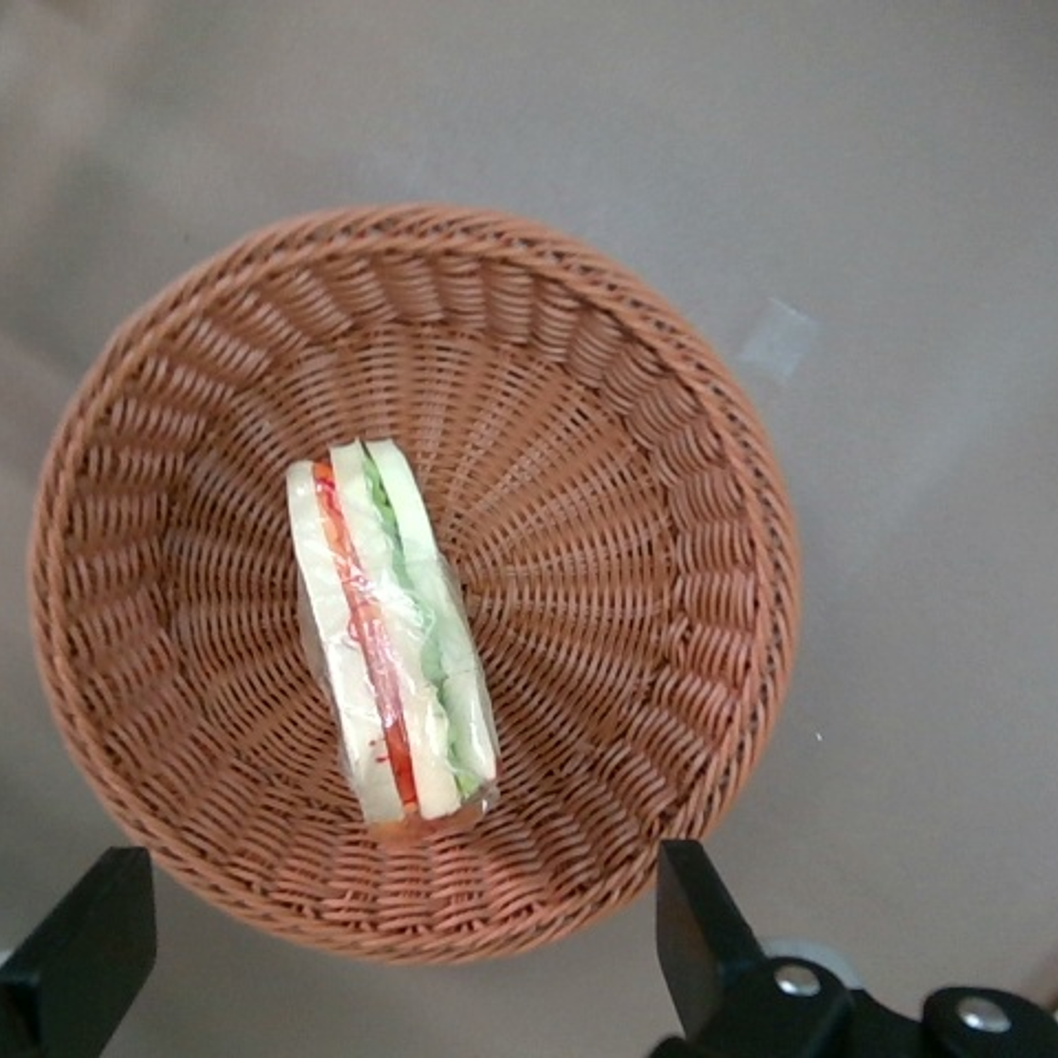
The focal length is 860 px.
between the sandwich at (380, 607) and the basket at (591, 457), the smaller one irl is the sandwich.
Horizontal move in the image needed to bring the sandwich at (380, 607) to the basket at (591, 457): right.
